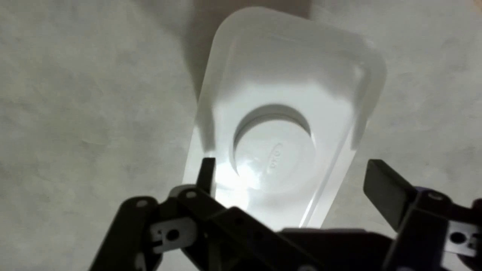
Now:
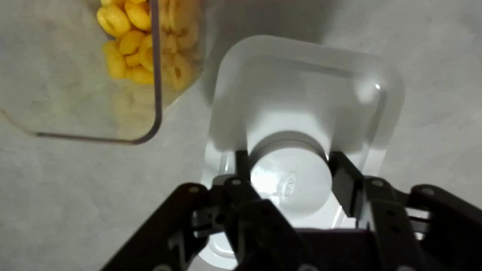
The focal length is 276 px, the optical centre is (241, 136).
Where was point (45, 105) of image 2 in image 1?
[106, 148]
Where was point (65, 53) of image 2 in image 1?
[148, 113]
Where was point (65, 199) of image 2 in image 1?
[84, 230]
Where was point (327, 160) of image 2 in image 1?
moved
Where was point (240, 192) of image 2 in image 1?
on the gripper
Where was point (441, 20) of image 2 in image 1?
[433, 169]
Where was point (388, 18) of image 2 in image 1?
[403, 158]
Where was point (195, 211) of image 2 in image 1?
on the gripper
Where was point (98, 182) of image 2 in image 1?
hidden
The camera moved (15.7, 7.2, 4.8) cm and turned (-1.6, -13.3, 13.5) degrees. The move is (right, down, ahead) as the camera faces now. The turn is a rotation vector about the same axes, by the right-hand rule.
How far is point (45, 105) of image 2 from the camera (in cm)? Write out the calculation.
Match in image 1: (106, 148)
Lens distortion: small
Corrected for the turn = (106, 148) rotated by (1.6, 13.3, -13.5) degrees = (183, 161)
Parallax in x = 183 - 45 = 138 px
Pixels from centre = 183 - 241 = -58 px
Depth = (focal length * move right - pixels from centre * move ahead) / parallax = (276 * 15.7 - (-58) * 4.8) / 138 = (4333.2 - (-278.4)) / 138 = 4611.6 / 138 = 33.4 cm
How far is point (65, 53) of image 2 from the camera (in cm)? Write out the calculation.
Match in image 1: (148, 113)
Lens distortion: small
Corrected for the turn = (148, 113) rotated by (1.6, 13.3, -13.5) degrees = (211, 121)
Parallax in x = 211 - 65 = 146 px
Pixels from centre = 211 - 241 = -30 px
Depth = (focal length * move right - pixels from centre * move ahead) / parallax = (276 * 15.7 - (-30) * 4.8) / 146 = (4333.2 - (-144)) / 146 = 4477.2 / 146 = 30.7 cm
